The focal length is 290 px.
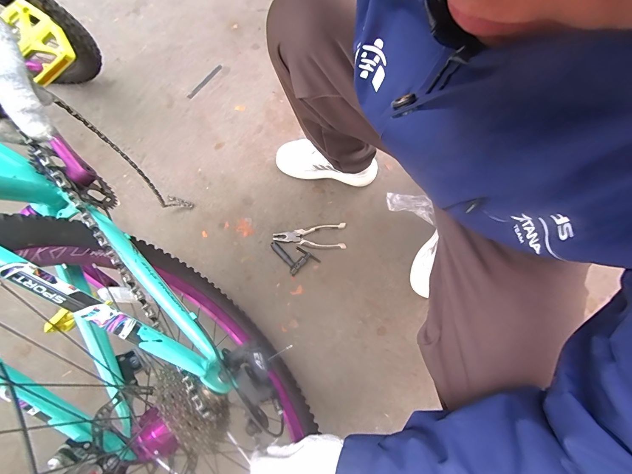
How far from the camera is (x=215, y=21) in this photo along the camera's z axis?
96.2cm

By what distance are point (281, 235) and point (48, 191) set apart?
46.7 cm

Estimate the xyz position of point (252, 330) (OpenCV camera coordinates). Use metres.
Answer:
(-0.150, 0.220, 0.681)

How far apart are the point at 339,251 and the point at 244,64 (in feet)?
2.26

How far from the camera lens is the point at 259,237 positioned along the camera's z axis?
0.79 m

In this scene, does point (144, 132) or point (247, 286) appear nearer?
point (247, 286)

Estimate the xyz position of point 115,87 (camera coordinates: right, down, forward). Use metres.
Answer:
(-0.631, -0.470, 0.910)

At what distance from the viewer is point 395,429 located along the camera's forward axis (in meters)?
0.66

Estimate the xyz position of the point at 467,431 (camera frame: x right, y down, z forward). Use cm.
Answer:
(15.0, 19.2, 28.6)

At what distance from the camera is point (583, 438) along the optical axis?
213 millimetres

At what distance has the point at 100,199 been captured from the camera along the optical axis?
1.693ft

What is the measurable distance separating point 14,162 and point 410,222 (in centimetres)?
81.5

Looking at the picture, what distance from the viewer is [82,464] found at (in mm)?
306

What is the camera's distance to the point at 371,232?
0.80 m

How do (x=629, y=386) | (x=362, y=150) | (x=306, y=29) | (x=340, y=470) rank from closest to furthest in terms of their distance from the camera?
(x=629, y=386)
(x=340, y=470)
(x=306, y=29)
(x=362, y=150)

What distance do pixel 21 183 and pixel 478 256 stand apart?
2.246ft

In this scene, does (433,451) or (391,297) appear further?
(391,297)

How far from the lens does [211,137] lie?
0.87 metres

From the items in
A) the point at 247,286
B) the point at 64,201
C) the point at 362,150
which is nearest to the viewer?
the point at 64,201

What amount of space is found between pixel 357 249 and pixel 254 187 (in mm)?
340

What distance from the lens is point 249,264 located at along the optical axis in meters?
0.78

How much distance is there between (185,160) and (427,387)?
0.88m

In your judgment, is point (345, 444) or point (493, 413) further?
point (345, 444)
